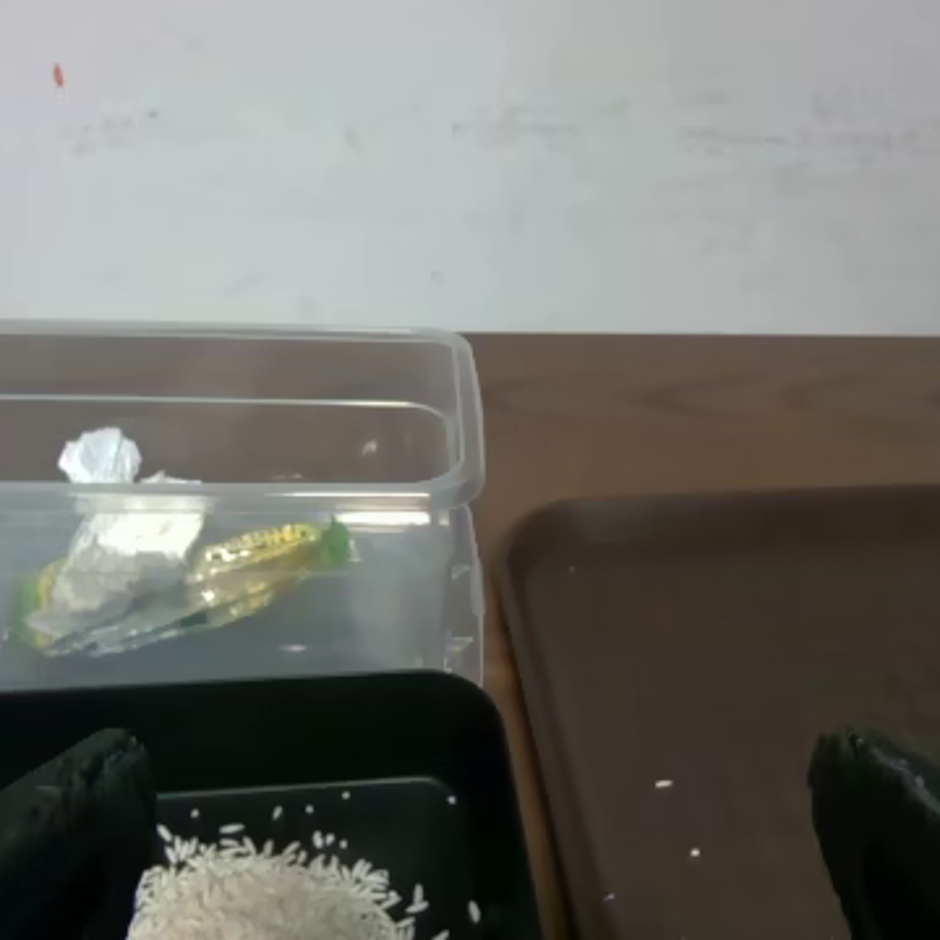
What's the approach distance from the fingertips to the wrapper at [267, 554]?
0.173 m

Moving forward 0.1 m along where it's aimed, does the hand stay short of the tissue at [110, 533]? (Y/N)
Y

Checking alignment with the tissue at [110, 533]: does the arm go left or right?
left

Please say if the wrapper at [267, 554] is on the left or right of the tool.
left

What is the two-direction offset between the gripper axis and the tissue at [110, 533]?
left 0.121 m and down 0.069 m

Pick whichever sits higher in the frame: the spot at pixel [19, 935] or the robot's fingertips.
the robot's fingertips

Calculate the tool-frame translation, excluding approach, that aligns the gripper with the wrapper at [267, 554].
left 0.071 m and down 0.079 m

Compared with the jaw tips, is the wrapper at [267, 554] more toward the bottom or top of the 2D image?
top

